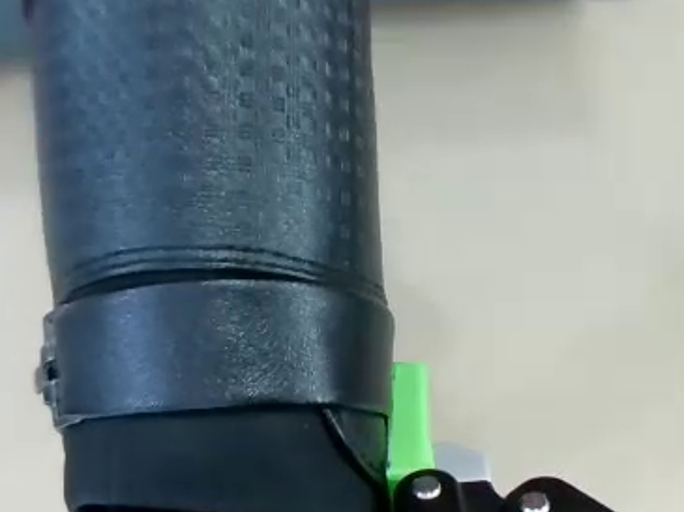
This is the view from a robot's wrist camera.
How far away from the viewer does point (117, 312) sit? Give it in centimeters.
9.9 cm

Point (355, 150) or point (587, 276), farther from camera?
point (587, 276)

Camera distance of point (308, 102)? Give it in centimeters.
10.8 cm

In the actual world, point (587, 276) is how far from point (308, 102)? Give it in centimeters.
30.3 cm

Which is the far one, point (381, 334) or point (445, 156)?
point (445, 156)

How far into the scene is point (128, 75), counting from the camera? Give it in centimeters.
10.2 cm

